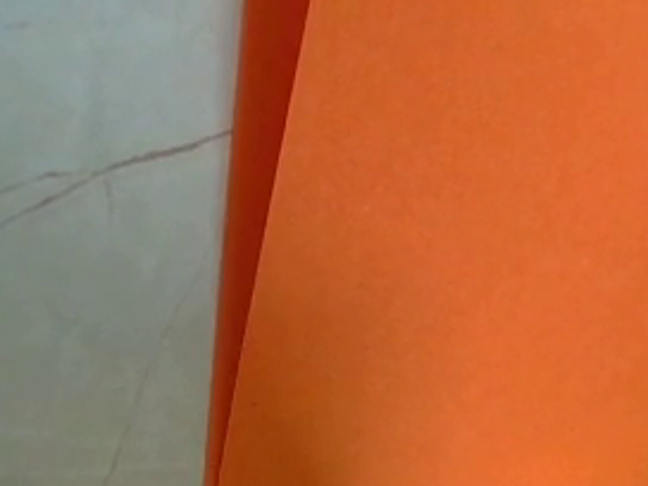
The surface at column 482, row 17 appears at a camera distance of 0.085 metres.
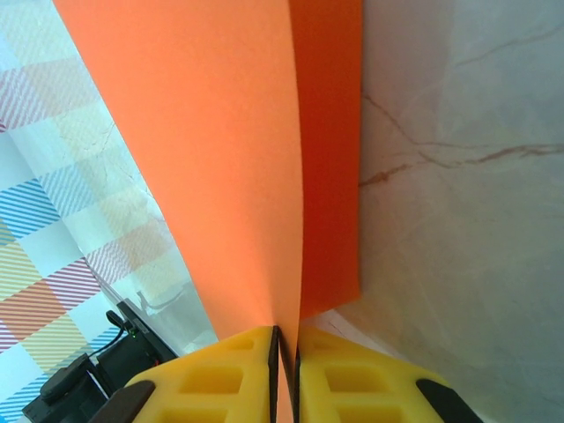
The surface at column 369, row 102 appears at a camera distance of 0.059 metres.
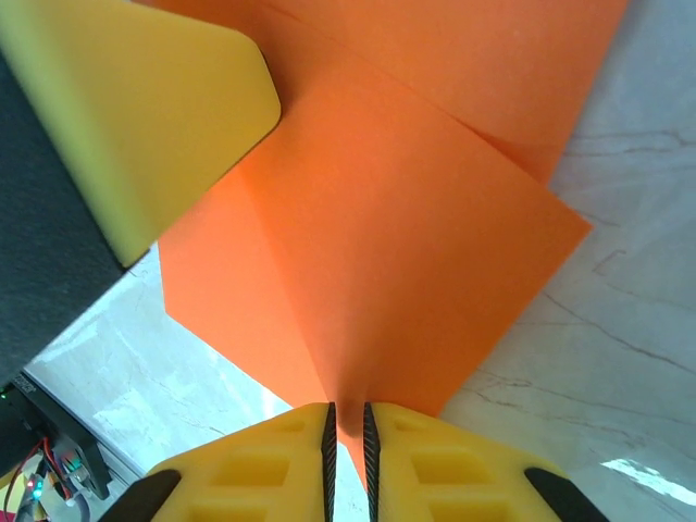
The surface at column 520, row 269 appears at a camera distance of 0.067 metres.
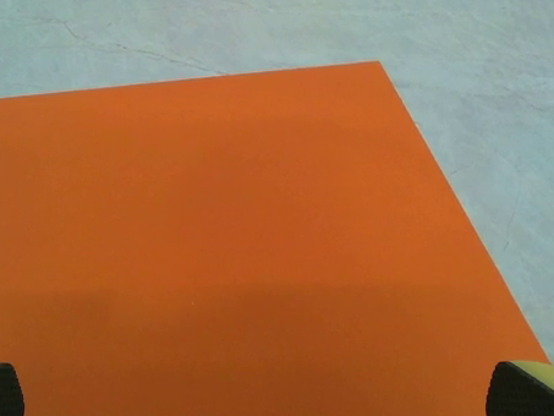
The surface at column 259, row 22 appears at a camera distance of 0.256 metres.
